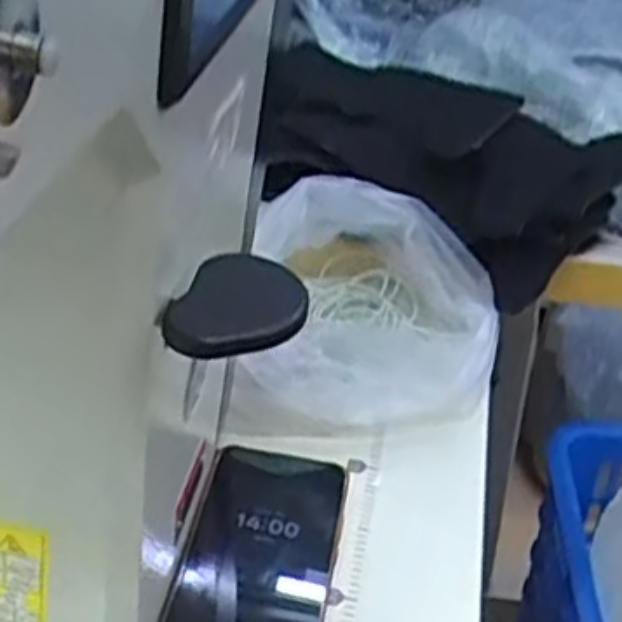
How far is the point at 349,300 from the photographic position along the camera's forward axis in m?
0.695

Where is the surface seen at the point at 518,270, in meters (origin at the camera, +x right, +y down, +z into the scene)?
(0.142, -0.027, 0.702)

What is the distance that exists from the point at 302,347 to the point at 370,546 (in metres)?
0.127

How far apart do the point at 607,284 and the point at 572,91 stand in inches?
5.87

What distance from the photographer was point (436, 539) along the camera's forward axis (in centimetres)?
54.8

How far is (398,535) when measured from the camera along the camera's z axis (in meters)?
0.551

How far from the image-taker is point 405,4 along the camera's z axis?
3.058 feet

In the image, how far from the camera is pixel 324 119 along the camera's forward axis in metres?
0.791

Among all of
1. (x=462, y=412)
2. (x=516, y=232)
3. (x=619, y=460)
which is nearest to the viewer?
(x=462, y=412)

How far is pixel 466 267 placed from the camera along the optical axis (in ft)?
2.237

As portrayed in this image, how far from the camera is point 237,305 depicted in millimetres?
361

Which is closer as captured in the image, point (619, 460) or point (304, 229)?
point (304, 229)

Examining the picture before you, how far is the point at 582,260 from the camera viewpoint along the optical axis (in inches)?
28.20

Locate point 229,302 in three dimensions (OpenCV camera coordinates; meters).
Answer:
(-0.029, -0.003, 0.362)

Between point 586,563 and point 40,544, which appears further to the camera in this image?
point 586,563

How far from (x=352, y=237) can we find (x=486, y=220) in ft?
0.308

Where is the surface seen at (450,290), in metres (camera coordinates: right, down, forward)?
(0.093, -0.014, 0.683)

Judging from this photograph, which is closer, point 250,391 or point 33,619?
point 33,619

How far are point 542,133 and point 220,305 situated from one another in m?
0.477

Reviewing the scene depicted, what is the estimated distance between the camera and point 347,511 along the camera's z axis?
55.8 cm

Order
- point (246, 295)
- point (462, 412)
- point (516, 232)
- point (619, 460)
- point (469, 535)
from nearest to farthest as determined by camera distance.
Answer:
point (246, 295) → point (469, 535) → point (462, 412) → point (516, 232) → point (619, 460)

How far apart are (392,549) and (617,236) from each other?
0.299 meters

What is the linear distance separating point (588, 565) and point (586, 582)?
0.042 ft
